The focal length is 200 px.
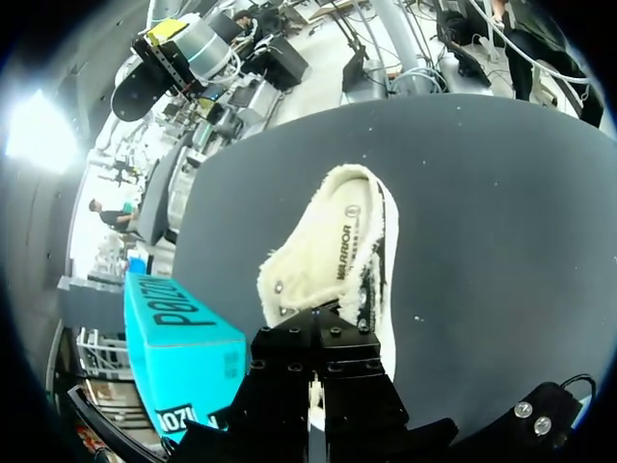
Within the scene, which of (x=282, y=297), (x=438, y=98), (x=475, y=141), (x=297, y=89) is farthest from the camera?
(x=297, y=89)

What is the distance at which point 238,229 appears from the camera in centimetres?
33.5

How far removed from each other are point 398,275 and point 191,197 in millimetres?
592

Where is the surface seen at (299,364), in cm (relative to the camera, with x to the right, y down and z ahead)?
(-0.6, 4.9, 6.8)

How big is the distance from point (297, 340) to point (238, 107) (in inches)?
80.11

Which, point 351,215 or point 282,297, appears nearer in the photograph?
point 282,297

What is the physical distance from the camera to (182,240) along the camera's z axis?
19.34 inches

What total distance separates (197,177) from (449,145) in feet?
2.099

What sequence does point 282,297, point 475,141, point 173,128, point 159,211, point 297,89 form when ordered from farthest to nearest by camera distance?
point 173,128 > point 297,89 > point 159,211 > point 475,141 > point 282,297

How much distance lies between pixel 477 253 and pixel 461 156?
102mm

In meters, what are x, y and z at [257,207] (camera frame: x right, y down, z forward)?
(-0.091, -0.048, 0.318)

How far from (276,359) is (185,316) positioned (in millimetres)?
278

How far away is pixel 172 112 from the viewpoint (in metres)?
2.274

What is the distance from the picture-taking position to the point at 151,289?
311mm

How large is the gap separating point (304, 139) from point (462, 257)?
0.272m

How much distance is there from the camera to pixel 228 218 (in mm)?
364

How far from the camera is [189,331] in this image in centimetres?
21.7

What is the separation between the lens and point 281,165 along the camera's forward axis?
31.0 cm

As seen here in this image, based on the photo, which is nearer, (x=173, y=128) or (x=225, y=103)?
(x=225, y=103)

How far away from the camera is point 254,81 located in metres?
1.563

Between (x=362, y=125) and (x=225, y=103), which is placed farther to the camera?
(x=225, y=103)

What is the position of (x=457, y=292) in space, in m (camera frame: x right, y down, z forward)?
(0.127, 0.049, 0.144)

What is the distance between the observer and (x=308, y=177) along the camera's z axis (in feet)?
0.891
